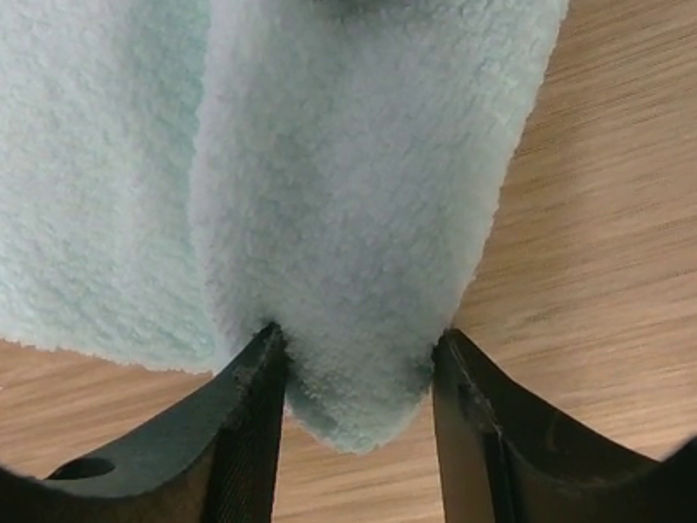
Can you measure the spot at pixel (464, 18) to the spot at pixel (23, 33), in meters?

0.072

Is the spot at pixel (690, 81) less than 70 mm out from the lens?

No

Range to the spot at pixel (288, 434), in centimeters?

17.4

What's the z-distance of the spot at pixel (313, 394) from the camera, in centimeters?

13.4

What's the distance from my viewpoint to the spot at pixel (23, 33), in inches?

4.5

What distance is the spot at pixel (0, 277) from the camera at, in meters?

0.137

